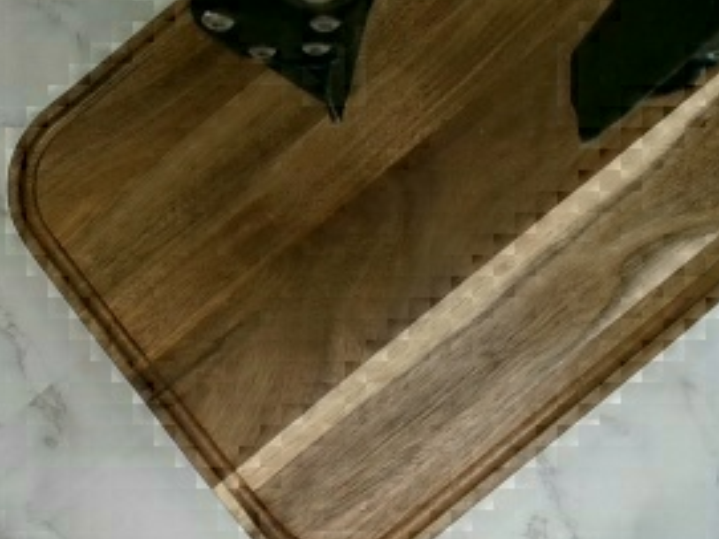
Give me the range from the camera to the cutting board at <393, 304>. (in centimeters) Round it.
43
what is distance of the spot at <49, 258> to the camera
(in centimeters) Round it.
44
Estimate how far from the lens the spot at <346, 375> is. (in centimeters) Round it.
43
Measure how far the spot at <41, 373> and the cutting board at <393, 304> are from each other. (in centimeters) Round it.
20
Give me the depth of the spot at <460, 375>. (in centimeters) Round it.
43
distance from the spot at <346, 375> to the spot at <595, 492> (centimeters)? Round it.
14
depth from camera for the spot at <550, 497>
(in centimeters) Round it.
43
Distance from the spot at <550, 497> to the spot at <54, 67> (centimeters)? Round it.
36
